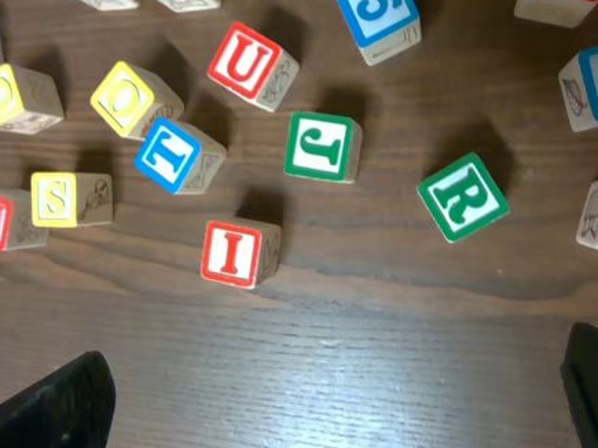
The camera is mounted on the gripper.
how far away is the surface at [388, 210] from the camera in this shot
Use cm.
Approximately 22.9 centimetres.
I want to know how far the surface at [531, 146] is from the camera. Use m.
Depth: 0.207 metres.
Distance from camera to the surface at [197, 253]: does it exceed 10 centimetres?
yes
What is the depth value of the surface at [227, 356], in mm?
Roughly 262 millimetres from the viewpoint.
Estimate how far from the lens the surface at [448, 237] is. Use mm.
About 192 millimetres.
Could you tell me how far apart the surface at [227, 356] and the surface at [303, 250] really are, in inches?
~3.1 inches
